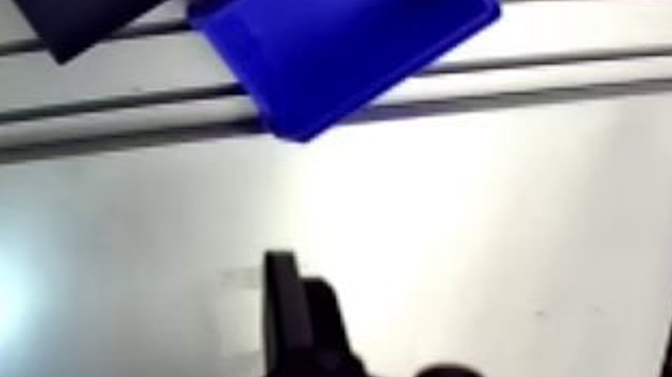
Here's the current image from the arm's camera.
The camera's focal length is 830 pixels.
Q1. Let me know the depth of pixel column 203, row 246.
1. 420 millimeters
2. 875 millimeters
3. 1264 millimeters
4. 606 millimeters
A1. 4

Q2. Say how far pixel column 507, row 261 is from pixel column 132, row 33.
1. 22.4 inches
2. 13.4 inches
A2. 2

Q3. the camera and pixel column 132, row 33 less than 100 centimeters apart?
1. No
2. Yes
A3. 2

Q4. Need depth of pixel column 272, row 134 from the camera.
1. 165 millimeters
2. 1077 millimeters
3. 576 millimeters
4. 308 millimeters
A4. 3

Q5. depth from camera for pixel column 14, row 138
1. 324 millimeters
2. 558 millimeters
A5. 2

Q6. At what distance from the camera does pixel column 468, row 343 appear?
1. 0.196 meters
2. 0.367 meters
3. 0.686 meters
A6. 3

